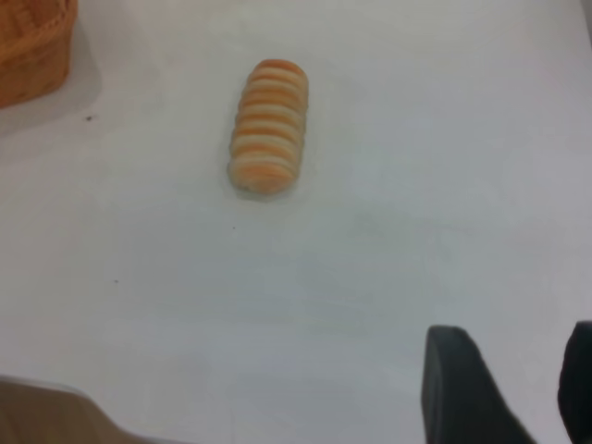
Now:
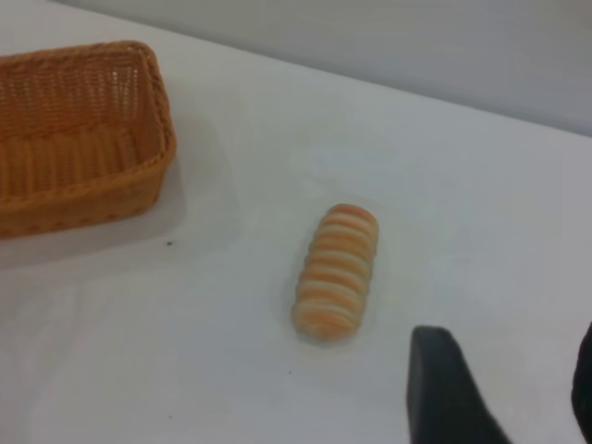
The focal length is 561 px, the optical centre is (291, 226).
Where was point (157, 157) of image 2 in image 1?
[58, 18]
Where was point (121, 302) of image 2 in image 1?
[47, 181]
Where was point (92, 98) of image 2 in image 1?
out of view
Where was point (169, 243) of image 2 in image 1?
[88, 118]
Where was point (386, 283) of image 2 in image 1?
[321, 135]
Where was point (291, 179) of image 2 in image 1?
[212, 42]
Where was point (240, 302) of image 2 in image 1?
[175, 169]
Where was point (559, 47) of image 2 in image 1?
out of view
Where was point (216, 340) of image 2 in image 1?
[155, 207]
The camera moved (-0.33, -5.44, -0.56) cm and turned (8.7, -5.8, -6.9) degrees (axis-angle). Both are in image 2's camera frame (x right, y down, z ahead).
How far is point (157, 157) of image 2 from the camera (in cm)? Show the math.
In image 1: (58, 18)
Lens distortion: small
Corrected for the turn = (58, 18) rotated by (-8.7, 5.8, 6.9) degrees = (150, 95)
Parallax in y = 95 - 157 = -62 px
Pixels from centre = 95 - 226 = -131 px
Depth = (focal length * move down - pixels from centre * move ahead) / parallax = (561 * (-5.44) - (-131) * (-0.56)) / (-62) = (-3051.84 - 73.36) / (-62) = -3125.2 / (-62) = 50.4 cm
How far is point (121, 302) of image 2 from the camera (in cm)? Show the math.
In image 1: (47, 181)
Lens distortion: small
Corrected for the turn = (47, 181) rotated by (-8.7, 5.8, 6.9) degrees = (114, 242)
Parallax in y = 242 - 302 = -60 px
Pixels from centre = 242 - 226 = 16 px
Depth = (focal length * move down - pixels from centre * move ahead) / parallax = (561 * (-5.44) - 16 * (-0.56)) / (-60) = (-3051.84 - (-8.96)) / (-60) = -3042.88 / (-60) = 50.7 cm
